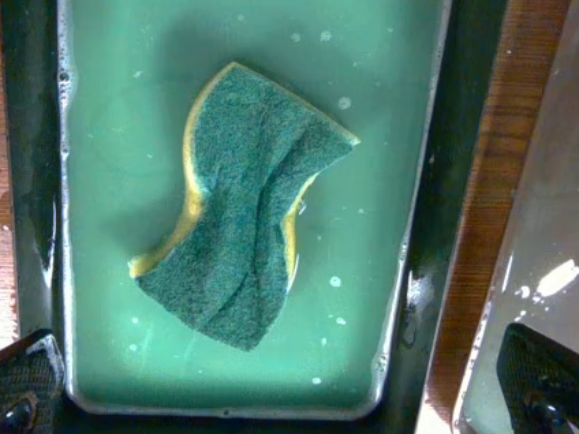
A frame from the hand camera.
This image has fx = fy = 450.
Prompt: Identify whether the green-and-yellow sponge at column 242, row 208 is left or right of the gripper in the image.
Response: Left

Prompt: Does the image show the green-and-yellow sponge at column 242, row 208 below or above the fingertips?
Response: Above

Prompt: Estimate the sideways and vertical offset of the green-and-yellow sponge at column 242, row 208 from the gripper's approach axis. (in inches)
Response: Left by 0.8 inches, down by 0.9 inches

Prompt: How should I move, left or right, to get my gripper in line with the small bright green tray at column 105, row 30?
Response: Left

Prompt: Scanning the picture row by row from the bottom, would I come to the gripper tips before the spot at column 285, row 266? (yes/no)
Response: Yes

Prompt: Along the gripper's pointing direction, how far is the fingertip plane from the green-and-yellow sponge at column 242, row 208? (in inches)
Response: 4.3 inches

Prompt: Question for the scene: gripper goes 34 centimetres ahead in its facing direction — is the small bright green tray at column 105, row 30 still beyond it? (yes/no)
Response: No

